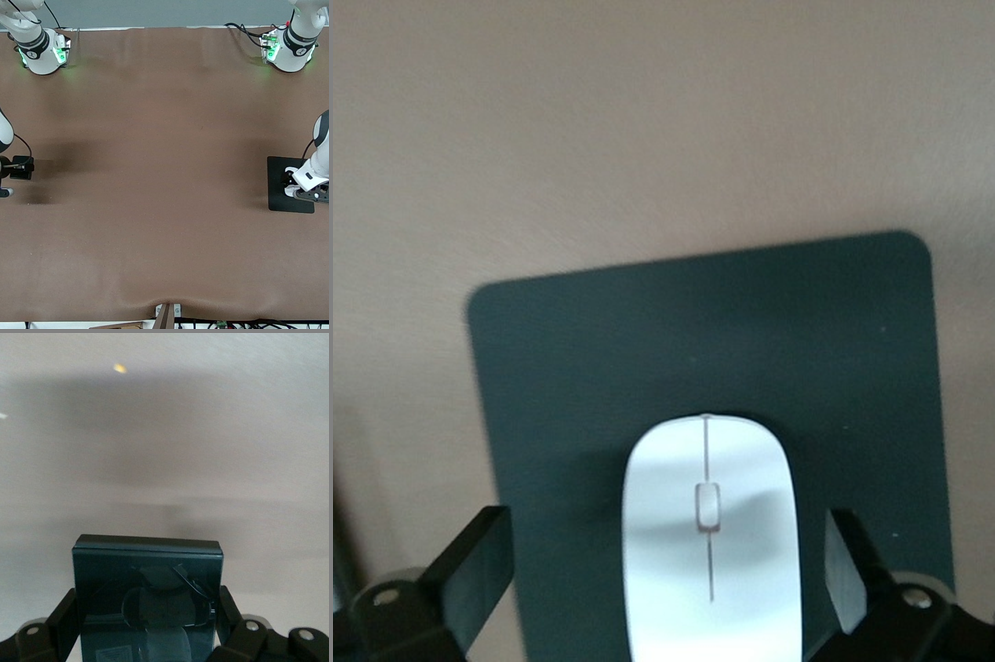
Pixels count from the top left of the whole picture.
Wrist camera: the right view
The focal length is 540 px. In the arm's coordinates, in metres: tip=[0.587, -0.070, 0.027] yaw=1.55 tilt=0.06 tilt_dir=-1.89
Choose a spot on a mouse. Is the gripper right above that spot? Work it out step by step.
Mouse: at (707, 531)
Where the gripper would land: (673, 525)
Gap right in the picture ≈ 0.011 m
Gap up in the picture ≈ -0.002 m
Picture right, in the arm's axes = (cos(yaw), sin(yaw)) = (cos(1.55), sin(1.55)) = (0.021, 1.000)
Picture up, in the arm's axes = (-sin(yaw), cos(yaw)) = (-1.000, 0.021)
Move = gap right * picture right + gap up * picture up = 0.011 * (0.021, 1.000) + (-0.002) * (-1.000, 0.021) = (0.002, 0.011) m
Target = tip + move = (0.587, -0.070) + (0.002, 0.011) = (0.589, -0.059) m
Distance to move = sqrt(0.002^2 + 0.011^2) = 0.011 m
Lined up (within 0.02 m)? 0.011 < 0.02, so yes
